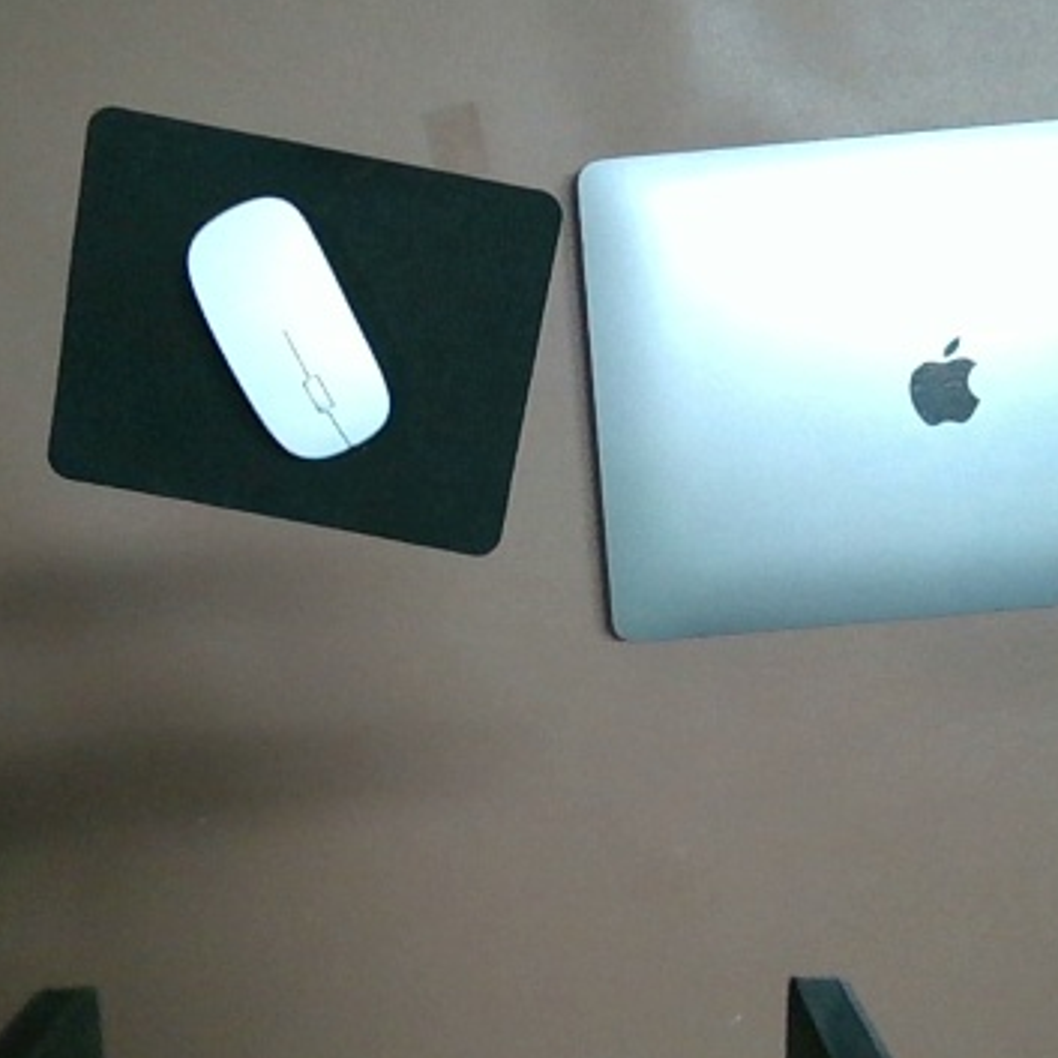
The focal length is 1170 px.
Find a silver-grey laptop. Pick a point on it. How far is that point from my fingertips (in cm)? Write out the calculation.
Where the fingertips would meet: pixel (452, 1009), depth ≈ 16.4 cm
Silver-grey laptop: pixel (924, 376), depth ≈ 50.7 cm
Ahead = object depth - fingertip depth = 50.7 - 16.4 = 34.3 cm
Right of the fingertips ≈ 18.5 cm
Down from the fingertips ≈ -14.7 cm
Distance = √(ahead² + right² + down²) = √(34.3² + 18.5² + (-14.7)²) = 41.7 cm
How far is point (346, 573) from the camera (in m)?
0.53
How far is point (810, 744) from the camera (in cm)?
54.6
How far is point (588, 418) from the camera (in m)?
0.52
